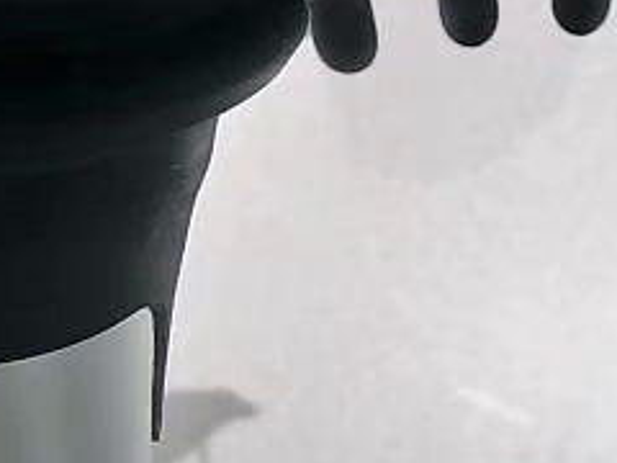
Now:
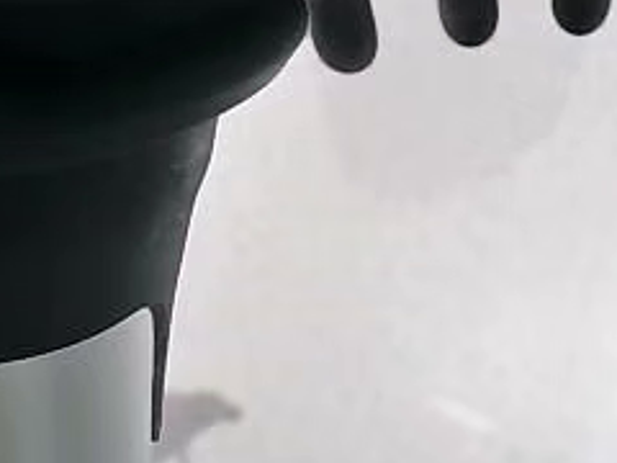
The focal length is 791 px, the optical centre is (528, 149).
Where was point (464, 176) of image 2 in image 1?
[467, 160]
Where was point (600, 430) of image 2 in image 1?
[603, 413]
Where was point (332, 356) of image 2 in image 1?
[336, 338]
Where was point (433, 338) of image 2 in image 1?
[436, 321]
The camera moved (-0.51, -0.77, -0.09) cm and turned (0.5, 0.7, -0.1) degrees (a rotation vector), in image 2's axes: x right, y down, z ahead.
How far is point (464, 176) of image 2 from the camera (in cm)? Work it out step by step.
In image 1: (467, 160)
Lens distortion: small
With the camera's turn undone = (467, 160) rotated by (-0.5, -0.7, 0.1) degrees = (457, 167)
Shift in y = 167 - 176 = -9 px, too small to triangulate
Depth by eye ≈ 64.8 cm
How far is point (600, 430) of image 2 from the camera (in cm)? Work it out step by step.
In image 1: (603, 413)
Lens distortion: small
With the camera's turn undone = (603, 413) rotated by (-0.5, -0.7, 0.1) degrees = (593, 421)
Shift in y = 421 - 430 = -9 px, too small to triangulate
Depth by eye ≈ 58.8 cm
